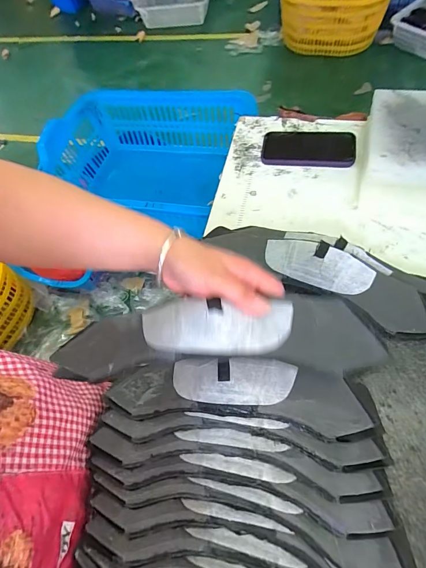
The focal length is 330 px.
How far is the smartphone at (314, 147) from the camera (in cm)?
58.3
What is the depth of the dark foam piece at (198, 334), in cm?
32.1
